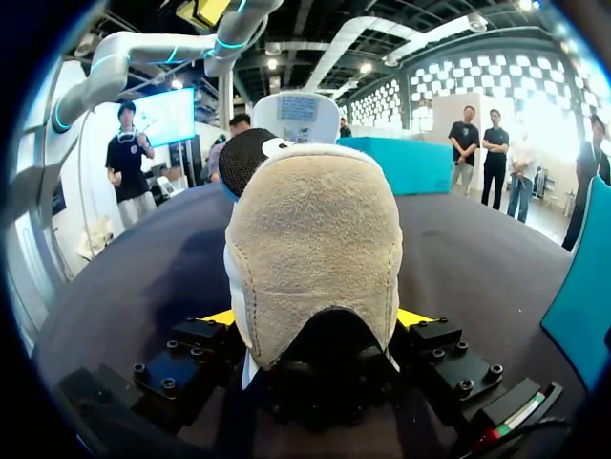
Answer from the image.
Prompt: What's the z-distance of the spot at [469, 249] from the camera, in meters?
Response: ~0.22 m

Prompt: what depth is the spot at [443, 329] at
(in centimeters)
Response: ~7 cm

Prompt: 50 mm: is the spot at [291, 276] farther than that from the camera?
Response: yes

